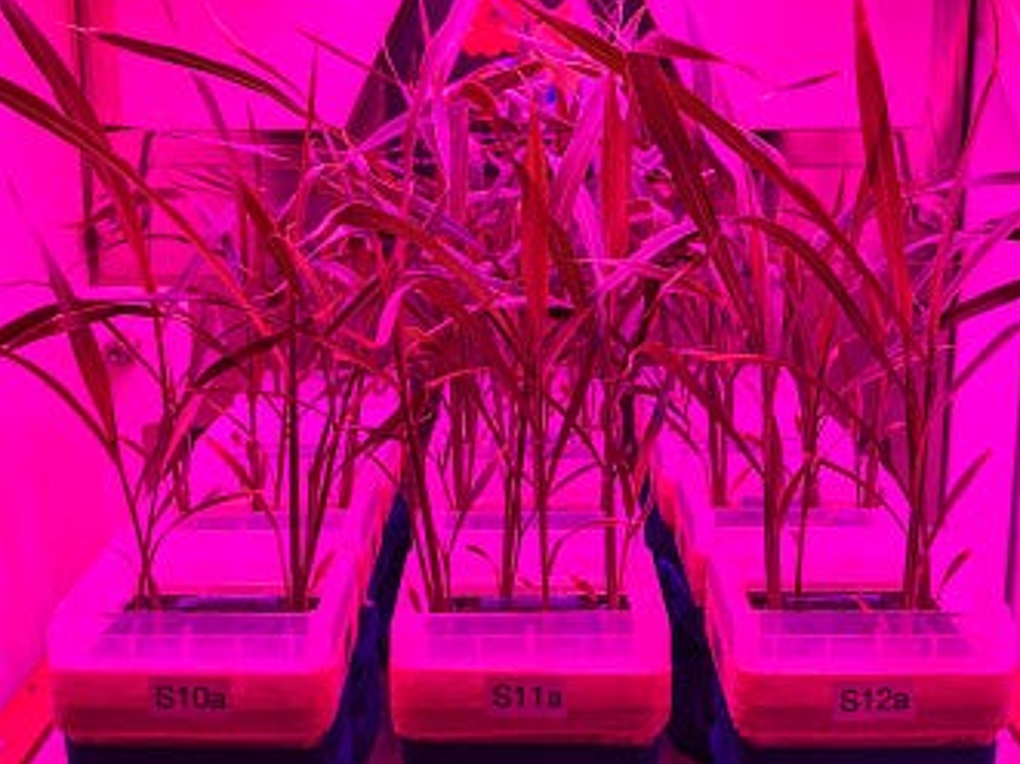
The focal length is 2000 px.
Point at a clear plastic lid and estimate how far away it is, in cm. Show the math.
Position in the image: (208, 642)
Edges: (50, 676), (359, 608)
Span in pixels = √((359 − 50)² + (676 − 608)²) = 316 px
Actual span ≈ 12.6 cm
Distance = focal length × actual span ÷ span in pixels = 2000 × 12.6 ÷ 316 = 79.7 cm
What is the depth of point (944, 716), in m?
0.795
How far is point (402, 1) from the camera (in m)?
1.332
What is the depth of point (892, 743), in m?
0.799
